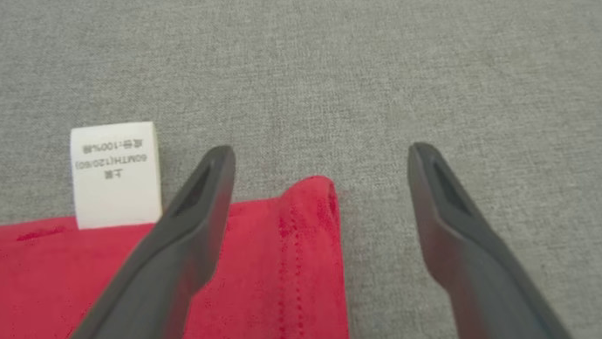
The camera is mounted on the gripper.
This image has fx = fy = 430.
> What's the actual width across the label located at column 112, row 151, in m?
0.026 m.
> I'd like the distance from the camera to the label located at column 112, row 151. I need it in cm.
13.1 cm.
